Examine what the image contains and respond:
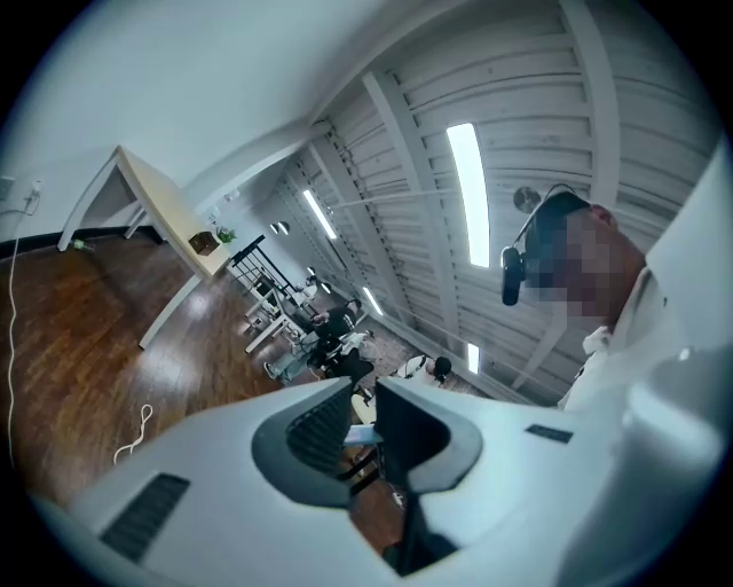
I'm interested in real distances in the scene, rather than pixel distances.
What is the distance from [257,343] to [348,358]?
1434mm

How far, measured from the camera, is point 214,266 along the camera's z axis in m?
0.885

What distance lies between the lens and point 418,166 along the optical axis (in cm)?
155.6

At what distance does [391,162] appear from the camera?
1.897 m

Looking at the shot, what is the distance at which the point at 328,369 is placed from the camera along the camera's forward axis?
8.486 ft

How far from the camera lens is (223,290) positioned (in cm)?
251.0

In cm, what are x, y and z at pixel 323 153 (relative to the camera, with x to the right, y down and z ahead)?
(-66.0, -223.3, 222.8)

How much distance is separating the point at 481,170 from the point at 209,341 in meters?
2.709

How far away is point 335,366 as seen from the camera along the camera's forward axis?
8.551ft

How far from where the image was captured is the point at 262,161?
1.686 meters

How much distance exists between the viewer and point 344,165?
2.477 metres

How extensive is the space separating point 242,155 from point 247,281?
2.931 m

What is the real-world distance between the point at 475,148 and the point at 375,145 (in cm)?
161.9

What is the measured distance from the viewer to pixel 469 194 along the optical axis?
103.1 cm

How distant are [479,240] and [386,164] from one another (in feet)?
5.319

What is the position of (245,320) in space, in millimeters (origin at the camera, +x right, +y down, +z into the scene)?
(-2009, 432, 2541)

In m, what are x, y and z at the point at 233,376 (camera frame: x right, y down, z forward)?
(-1.283, 0.796, 1.338)
